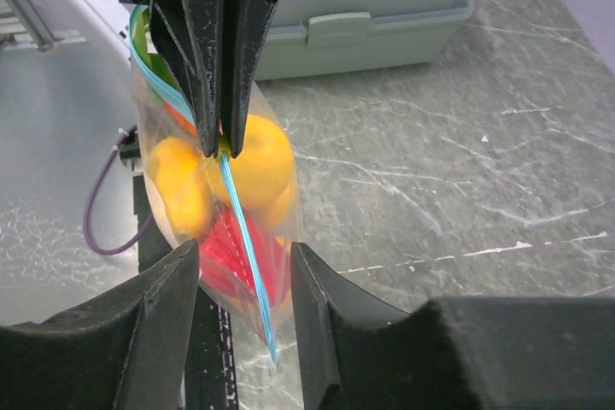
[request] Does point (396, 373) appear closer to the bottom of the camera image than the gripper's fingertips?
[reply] yes
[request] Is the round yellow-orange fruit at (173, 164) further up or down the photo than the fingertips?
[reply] up
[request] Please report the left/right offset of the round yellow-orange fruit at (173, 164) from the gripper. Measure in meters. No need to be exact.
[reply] 0.04 to the left
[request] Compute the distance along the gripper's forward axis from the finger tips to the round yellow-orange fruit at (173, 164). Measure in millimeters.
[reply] 73
